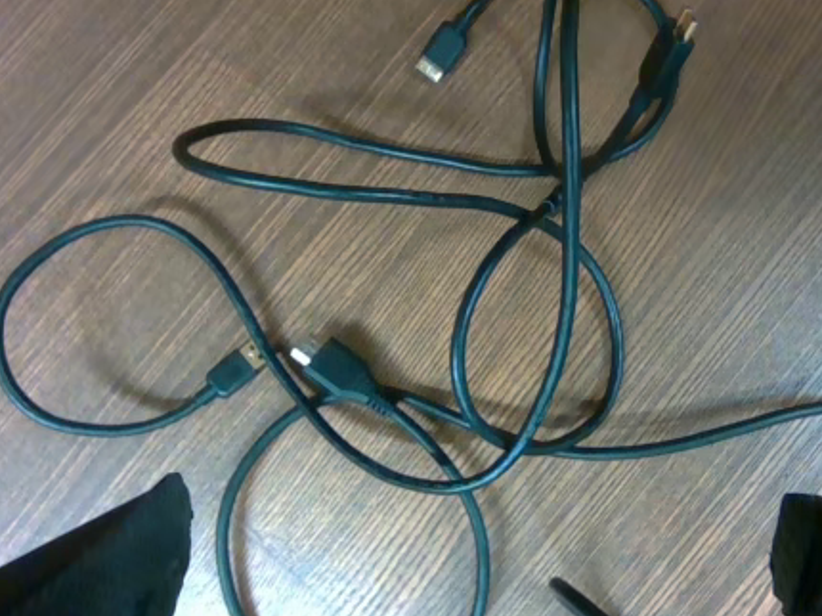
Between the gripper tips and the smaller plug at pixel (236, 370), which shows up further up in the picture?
The smaller plug at pixel (236, 370)
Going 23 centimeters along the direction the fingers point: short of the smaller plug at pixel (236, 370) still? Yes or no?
No
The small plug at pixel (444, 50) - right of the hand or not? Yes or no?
No
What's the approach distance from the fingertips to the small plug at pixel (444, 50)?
25.1 centimeters
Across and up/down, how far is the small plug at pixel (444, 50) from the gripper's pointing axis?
2.4 centimeters left / 5.4 centimeters up
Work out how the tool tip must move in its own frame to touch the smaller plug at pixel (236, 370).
12.0 centimeters left / 8.1 centimeters down / 17.5 centimeters forward
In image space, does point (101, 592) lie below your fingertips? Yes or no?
Yes
